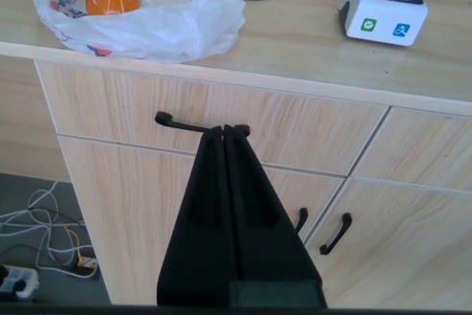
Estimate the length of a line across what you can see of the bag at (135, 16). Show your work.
Physical size ≈ 22.9 cm
Edge pixels: (40, 16), (243, 16)
Size in pixels = 243 − 40 = 203 px
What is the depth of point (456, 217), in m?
0.521
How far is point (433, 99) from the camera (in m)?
0.382
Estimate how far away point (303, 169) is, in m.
0.486
